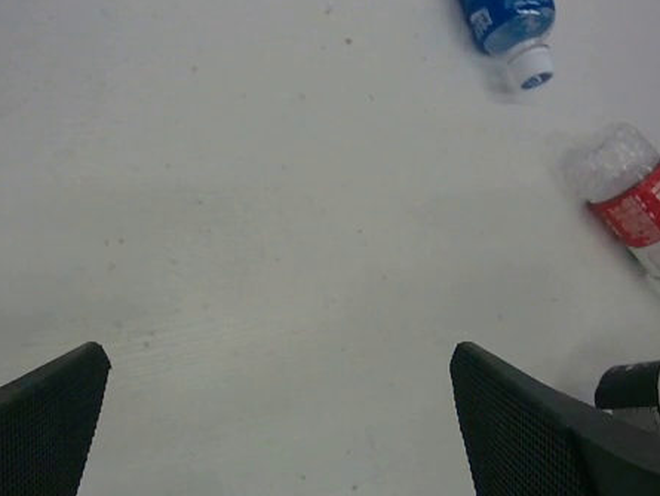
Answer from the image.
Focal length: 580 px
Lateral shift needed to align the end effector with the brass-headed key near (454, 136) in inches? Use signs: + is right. not found
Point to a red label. (657, 216)
